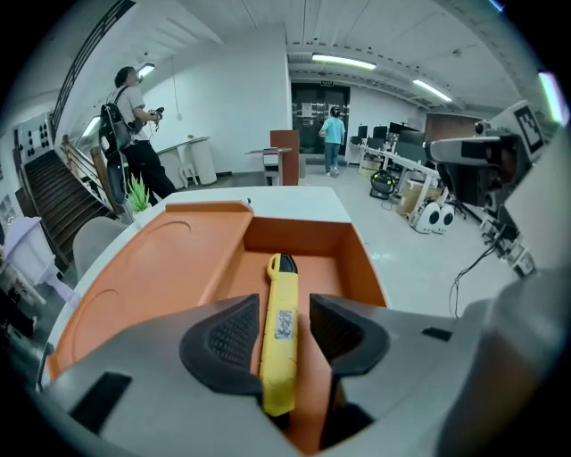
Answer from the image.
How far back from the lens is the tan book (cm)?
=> I can't spot any tan book.
